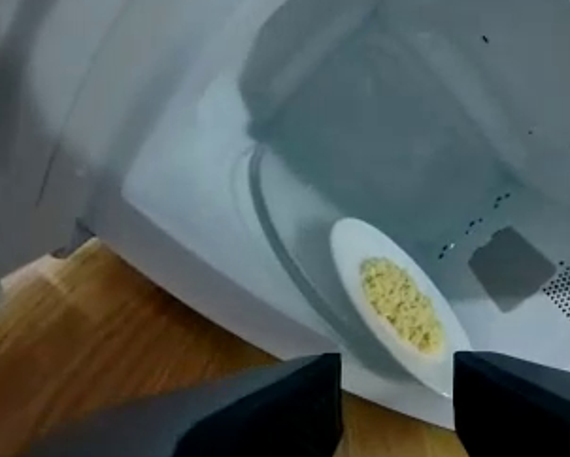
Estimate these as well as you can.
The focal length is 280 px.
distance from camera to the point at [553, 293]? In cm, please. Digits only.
16.8
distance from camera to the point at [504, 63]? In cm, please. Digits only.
14.5
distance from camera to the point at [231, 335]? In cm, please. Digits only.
16.2
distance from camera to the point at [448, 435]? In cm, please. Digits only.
18.7
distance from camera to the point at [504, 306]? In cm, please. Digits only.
21.0
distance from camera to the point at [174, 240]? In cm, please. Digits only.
12.3
